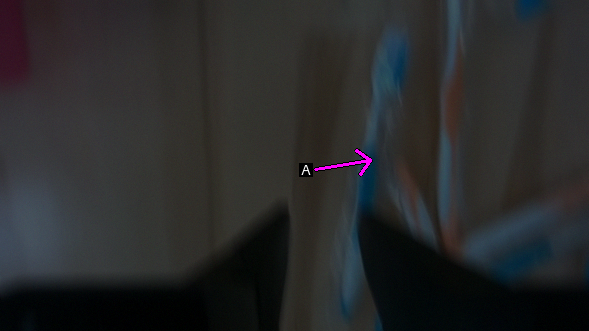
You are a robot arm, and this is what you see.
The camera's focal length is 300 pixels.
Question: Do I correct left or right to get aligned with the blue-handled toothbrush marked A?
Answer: right

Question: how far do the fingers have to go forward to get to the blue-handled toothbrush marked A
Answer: ~7.2 centimetres

